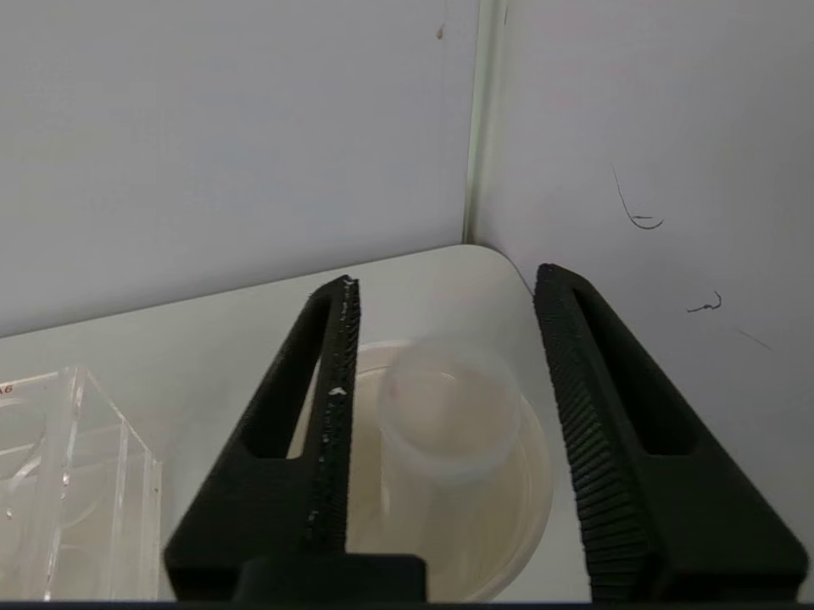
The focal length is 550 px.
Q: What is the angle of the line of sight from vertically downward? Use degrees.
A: 43
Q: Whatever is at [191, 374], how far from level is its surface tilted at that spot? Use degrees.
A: 0
